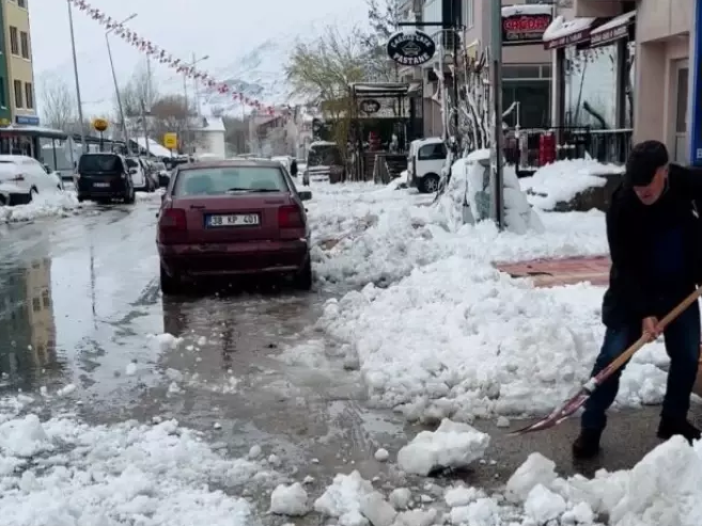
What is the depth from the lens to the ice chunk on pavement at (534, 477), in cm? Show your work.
Edge pixels: (509, 499), (549, 459)
Actual span across the view ≈ 25.0 cm
Apparent span = √((549 − 509)² + (499 − 459)²) = 57 px
Focal length ≈ 1040 px
Depth = focal length × actual span ÷ apparent span = 1040 × 25.0 ÷ 57 = 456.1 cm
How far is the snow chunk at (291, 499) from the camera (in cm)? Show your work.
Edge pixels: (269, 501), (310, 501)
Actual span across the view ≈ 17.9 cm
Apparent span = 310 − 269 = 41 px
Depth = focal length × actual span ÷ apparent span = 1040 × 17.9 ÷ 41 = 454.0 cm
